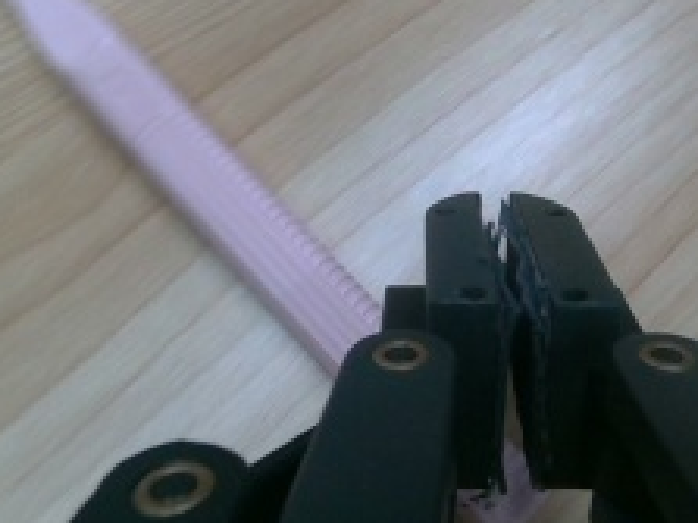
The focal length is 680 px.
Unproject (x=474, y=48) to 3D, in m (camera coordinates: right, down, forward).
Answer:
(0.024, -0.041, 0.128)

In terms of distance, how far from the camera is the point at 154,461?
0.066m

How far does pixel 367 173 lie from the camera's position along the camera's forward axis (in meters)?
0.122

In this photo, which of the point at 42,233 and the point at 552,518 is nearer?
the point at 552,518

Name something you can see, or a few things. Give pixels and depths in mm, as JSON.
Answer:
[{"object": "pink handle", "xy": [179, 155], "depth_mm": 125}]

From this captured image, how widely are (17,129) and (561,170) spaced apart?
0.097m

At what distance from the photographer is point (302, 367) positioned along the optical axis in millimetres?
112

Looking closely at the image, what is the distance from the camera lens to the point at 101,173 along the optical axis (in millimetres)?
125

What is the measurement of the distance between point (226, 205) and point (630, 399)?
7.8cm

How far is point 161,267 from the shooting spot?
11.9 cm

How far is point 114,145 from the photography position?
12.6 centimetres

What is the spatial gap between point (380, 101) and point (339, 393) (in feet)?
0.233

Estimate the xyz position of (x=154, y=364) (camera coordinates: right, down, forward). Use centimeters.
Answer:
(-3.0, 1.7, 11.4)

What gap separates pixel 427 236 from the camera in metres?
0.094

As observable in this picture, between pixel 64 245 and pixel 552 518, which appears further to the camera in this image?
pixel 64 245

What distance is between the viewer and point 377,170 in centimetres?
12.2
